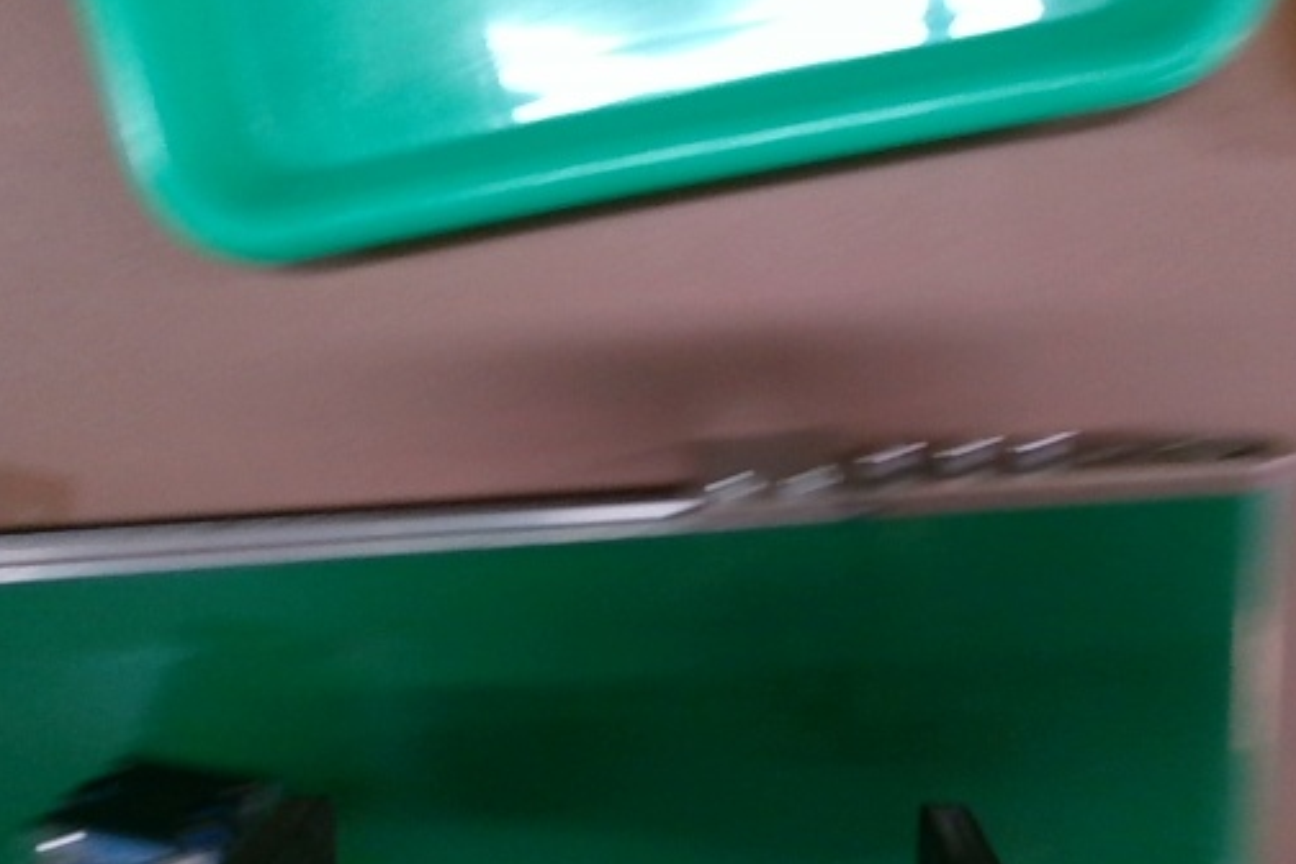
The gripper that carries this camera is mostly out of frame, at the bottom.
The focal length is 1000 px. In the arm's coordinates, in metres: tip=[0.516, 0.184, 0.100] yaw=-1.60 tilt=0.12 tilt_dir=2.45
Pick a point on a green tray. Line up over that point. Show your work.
Green tray: at (366, 45)
Going straight down, the gripper lands at: (659, 725)
Gap right in the image ~ -0.074 m
Gap up in the image ~ 0.143 m
Image right, in the arm's axes = (cos(yaw), sin(yaw)) = (cos(-1.60), sin(-1.60)) = (-0.029, -1.000)
Image up, in the arm's axes = (-sin(yaw), cos(yaw)) = (1.000, -0.029)
Move = gap right * image right + gap up * image up = -0.074 * (-0.029, -1.000) + 0.143 * (1.000, -0.029) = (0.145, 0.070) m
New position = tip + move = (0.516, 0.184) + (0.145, 0.070) = (0.661, 0.254) m
Length of the move = sqrt(0.145**2 + 0.070**2) = 0.161 m
Lined up to begin with (within 0.02 m)? 0.161 >= 0.02, so no
